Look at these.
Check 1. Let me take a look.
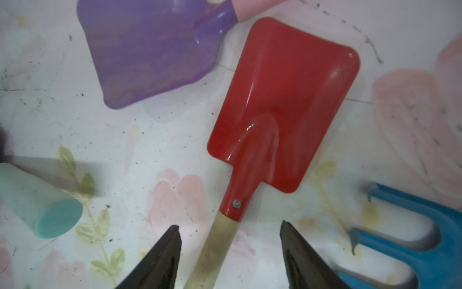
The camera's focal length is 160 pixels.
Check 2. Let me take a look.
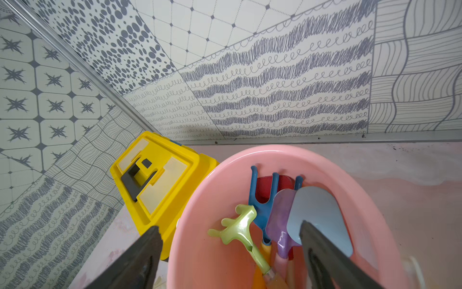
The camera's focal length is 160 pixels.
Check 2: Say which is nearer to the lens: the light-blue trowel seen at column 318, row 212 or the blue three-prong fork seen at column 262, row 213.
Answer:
The light-blue trowel
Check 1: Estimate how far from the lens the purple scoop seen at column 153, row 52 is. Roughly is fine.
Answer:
0.12 meters
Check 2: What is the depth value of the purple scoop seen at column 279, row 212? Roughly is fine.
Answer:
0.21 meters
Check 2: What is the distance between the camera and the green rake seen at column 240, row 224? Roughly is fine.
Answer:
0.24 meters
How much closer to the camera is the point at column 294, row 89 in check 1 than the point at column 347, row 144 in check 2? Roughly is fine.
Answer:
0.26 meters
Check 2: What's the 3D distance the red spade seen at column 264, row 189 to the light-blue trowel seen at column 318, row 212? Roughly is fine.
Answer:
0.08 meters
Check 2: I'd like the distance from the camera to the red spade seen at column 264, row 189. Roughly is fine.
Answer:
0.25 meters
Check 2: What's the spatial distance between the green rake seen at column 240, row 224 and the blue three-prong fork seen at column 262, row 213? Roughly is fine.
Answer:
0.04 meters
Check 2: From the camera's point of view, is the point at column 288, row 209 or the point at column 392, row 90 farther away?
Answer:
The point at column 392, row 90
